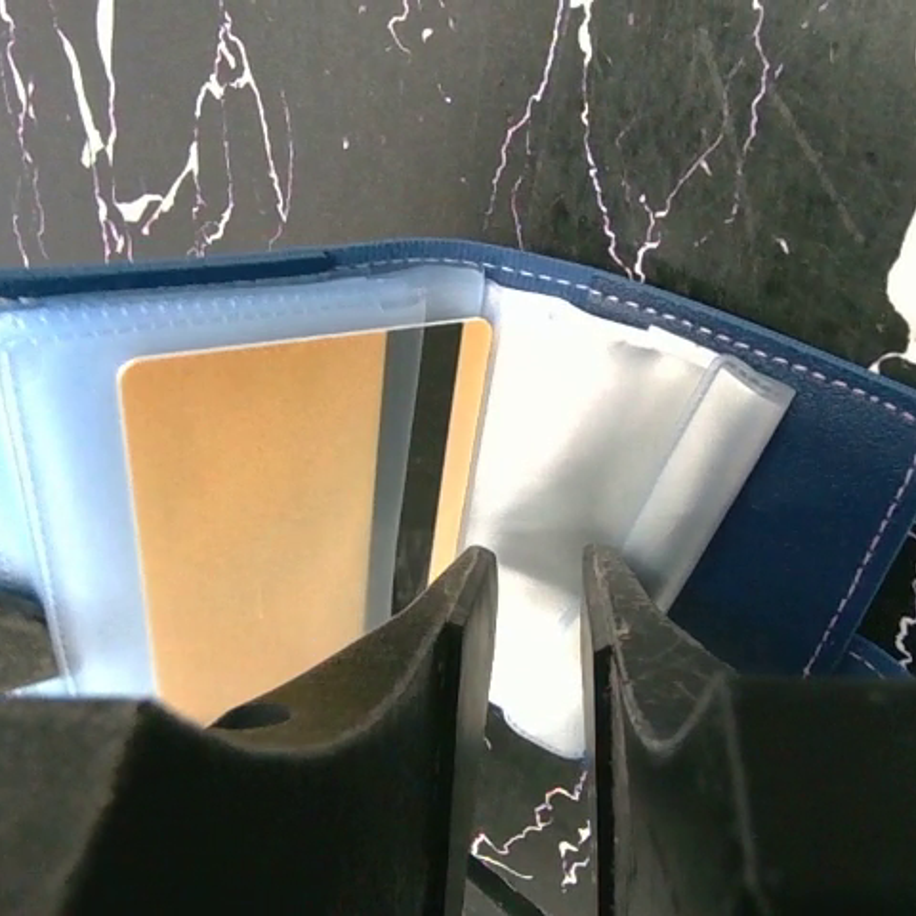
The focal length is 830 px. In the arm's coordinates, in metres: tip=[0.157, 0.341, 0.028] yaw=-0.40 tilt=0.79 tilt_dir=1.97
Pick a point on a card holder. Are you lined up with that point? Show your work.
Card holder: pixel (798, 554)
Where the gripper would land if lowered vertically: (559, 549)
Gap right in the picture ≈ 0.045 m
Gap up in the picture ≈ 0.010 m
Picture right, in the arm's axes = (cos(yaw), sin(yaw)) = (cos(-0.40), sin(-0.40)) = (0.921, -0.389)
Picture up, in the arm's axes = (-sin(yaw), cos(yaw)) = (0.389, 0.921)
Move = gap right × picture right + gap up × picture up = 0.045 × (0.921, -0.389) + 0.010 × (0.389, 0.921) = (0.045, -0.008) m
Goal = tip + move = (0.157, 0.341) + (0.045, -0.008) = (0.202, 0.333) m
Length of the move = √(0.045² + (-0.008)²) = 0.046 m
Lined up (within 0.02 m)? 0.046 ≥ 0.02, so no
